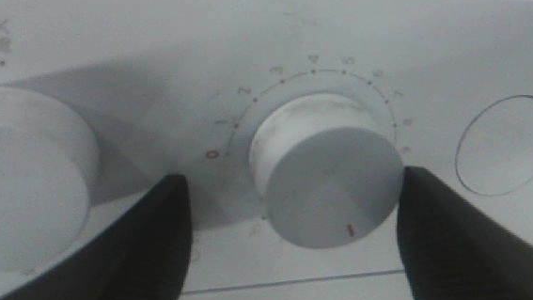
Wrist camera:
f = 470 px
Query: Is nudging the round button @ <506, 144> to the right in the camera frame the way to close the gap between it and the gripper? Return JSON.
Result: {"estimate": "no"}
Query: If the photo were rotated 180 degrees, would the round button @ <506, 144> be to the right or left of the white dial? Return JSON.
Result: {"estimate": "left"}
